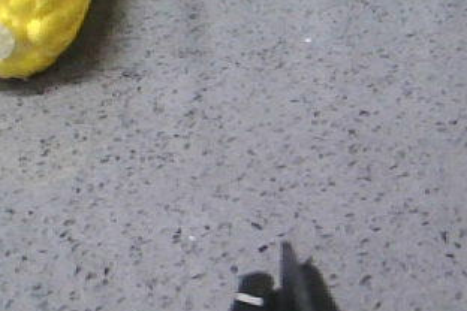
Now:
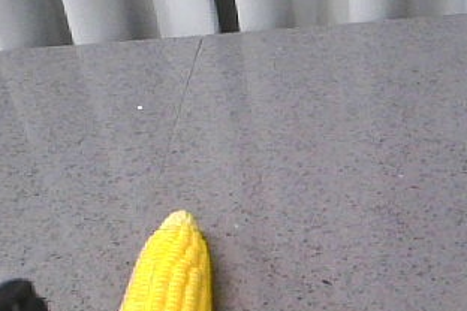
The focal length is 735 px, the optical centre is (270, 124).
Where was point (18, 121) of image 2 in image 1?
out of view
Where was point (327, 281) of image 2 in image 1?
out of view
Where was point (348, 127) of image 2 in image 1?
out of view
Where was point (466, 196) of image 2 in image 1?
out of view
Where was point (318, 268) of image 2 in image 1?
out of view
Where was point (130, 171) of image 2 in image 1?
out of view
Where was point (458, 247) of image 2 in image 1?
out of view
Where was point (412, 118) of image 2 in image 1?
out of view
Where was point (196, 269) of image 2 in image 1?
out of view
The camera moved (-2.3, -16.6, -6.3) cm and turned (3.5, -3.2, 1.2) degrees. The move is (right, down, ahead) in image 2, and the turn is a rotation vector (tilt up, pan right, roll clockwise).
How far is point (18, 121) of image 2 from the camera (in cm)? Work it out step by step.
In image 1: out of view, so can't triangulate
Depth by eye ~ 64.1 cm
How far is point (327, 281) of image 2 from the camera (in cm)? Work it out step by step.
In image 1: out of view, so can't triangulate
Depth by eye ~ 43.7 cm
